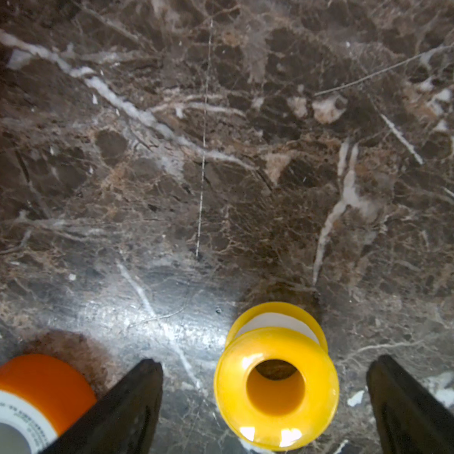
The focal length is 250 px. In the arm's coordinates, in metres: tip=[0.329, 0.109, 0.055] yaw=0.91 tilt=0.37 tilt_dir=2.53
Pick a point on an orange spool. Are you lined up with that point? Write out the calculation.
Orange spool: at (20, 407)
Where the gripper would land: (267, 340)
Gap right in the image ~ -0.121 m
Gap up in the image ~ -0.037 m
Image right, in the arm's axes = (cos(yaw), sin(yaw)) = (cos(0.91), sin(0.91)) = (0.614, 0.790)
Image up, in the arm's axes = (-sin(yaw), cos(yaw)) = (-0.790, 0.614)
Move = gap right * image right + gap up * image up = -0.121 * (0.614, 0.790) + (-0.037) * (-0.790, 0.614) = (-0.045, -0.118) m
New position = tip + move = (0.329, 0.109) + (-0.045, -0.118) = (0.284, -0.009) m
Length of the move = sqrt((-0.045)**2 + (-0.118)**2) = 0.126 m
Lined up (within 0.02 m)? 0.126 >= 0.02, so no
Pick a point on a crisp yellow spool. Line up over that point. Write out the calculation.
Crisp yellow spool: at (277, 413)
Where the gripper would land: (267, 340)
Gap right in the image ~ 0.006 m
Gap up in the image ~ -0.035 m
Image right, in the arm's axes = (cos(yaw), sin(yaw)) = (cos(0.91), sin(0.91)) = (0.614, 0.790)
Image up, in the arm's axes = (-sin(yaw), cos(yaw)) = (-0.790, 0.614)
Move = gap right * image right + gap up * image up = 0.006 * (0.614, 0.790) + (-0.035) * (-0.790, 0.614) = (0.031, -0.017) m
New position = tip + move = (0.329, 0.109) + (0.031, -0.017) = (0.360, 0.092) m
Length of the move = sqrt(0.031**2 + (-0.017)**2) = 0.035 m
Lined up to begin with (within 0.02 m)? 0.035 >= 0.02, so no
